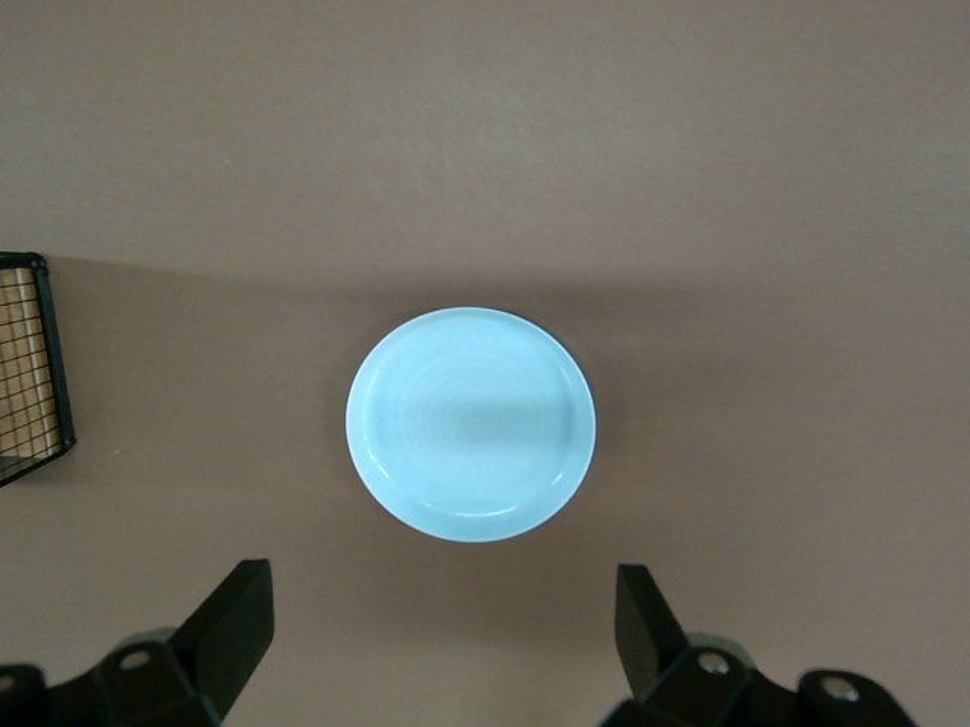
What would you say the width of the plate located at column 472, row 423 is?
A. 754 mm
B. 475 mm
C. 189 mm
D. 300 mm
C
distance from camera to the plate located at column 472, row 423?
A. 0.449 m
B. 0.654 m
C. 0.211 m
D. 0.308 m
A
